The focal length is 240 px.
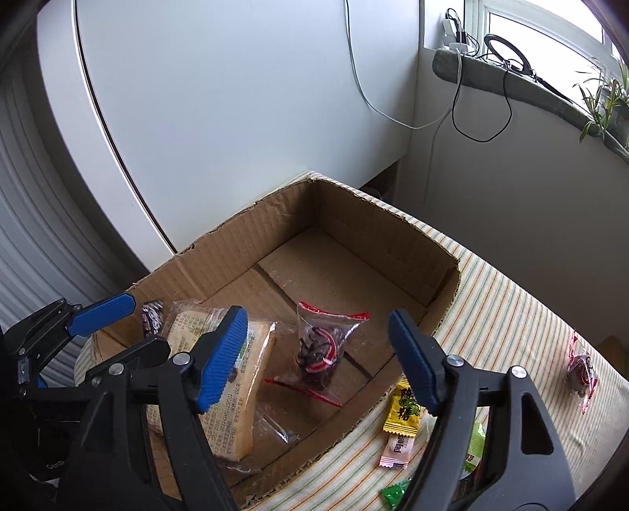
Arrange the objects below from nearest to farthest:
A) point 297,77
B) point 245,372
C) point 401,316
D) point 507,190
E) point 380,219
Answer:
point 401,316 < point 245,372 < point 380,219 < point 297,77 < point 507,190

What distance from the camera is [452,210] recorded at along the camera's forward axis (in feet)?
1.960

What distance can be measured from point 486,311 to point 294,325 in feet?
0.595

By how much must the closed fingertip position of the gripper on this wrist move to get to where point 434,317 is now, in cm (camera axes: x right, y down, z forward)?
(7.9, 1.0, 1.7)

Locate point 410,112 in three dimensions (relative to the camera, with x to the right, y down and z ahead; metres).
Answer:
(0.239, -0.343, 0.508)

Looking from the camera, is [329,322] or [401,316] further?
[329,322]

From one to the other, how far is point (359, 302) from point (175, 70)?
27.8cm

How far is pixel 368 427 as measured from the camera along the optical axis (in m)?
0.138

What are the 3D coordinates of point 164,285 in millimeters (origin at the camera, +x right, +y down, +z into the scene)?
(-128, 32, 175)

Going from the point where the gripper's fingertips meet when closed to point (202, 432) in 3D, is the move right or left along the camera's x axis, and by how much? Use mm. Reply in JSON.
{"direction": "left", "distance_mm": 32}

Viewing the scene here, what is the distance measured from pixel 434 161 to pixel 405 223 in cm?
49.6

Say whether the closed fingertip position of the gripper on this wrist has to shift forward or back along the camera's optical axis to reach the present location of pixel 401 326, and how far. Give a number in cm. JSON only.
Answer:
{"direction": "back", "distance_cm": 3.1}

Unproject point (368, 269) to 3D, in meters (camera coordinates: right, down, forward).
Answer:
(0.050, 0.020, 0.225)

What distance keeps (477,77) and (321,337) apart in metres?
0.587

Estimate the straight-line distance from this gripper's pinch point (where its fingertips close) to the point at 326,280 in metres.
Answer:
0.092

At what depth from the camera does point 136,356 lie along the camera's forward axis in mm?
88

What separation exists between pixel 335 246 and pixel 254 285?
8.8 cm

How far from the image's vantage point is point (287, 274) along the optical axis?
0.225m

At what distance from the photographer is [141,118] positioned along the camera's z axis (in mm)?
157

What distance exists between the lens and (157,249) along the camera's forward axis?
238 millimetres

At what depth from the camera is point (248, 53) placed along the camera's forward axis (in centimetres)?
19.5

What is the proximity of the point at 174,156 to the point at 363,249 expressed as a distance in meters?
0.215

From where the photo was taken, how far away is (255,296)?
0.214 meters

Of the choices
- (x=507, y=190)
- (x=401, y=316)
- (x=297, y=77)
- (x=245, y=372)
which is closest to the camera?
(x=401, y=316)

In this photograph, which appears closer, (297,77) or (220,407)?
(220,407)

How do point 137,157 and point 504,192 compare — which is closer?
point 137,157

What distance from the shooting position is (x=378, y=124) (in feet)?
1.466
